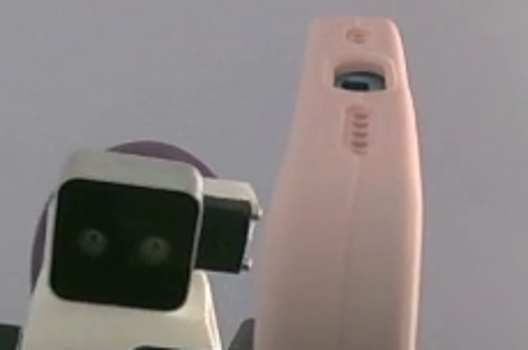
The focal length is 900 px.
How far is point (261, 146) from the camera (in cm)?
80.9
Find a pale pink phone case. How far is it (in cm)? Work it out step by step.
Location: (344, 229)
Opposite edges: (257, 339), (413, 347)
Span in the image = sqrt((413 - 257)**2 + (347 - 339)**2) = 156 px
Physical span ~ 1.3 cm
Distance from the camera = focal length * physical span / span in the image = 900 * 1.3 / 156 = 7.5 cm
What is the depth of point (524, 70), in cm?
85.4
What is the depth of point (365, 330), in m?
0.07
